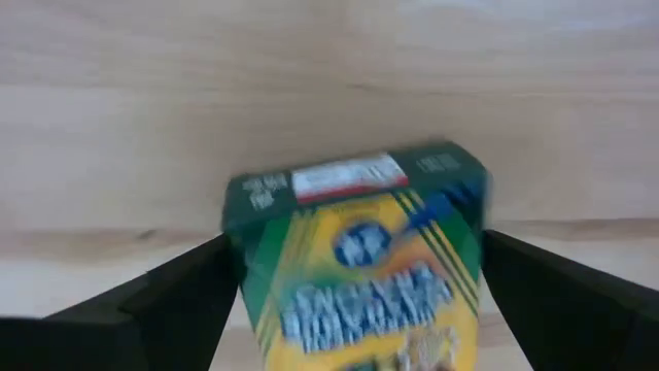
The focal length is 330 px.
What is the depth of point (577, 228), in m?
0.14
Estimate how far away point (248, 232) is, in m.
0.08
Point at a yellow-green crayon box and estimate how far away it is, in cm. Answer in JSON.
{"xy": [353, 230], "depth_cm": 8.6}
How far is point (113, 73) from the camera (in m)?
0.09
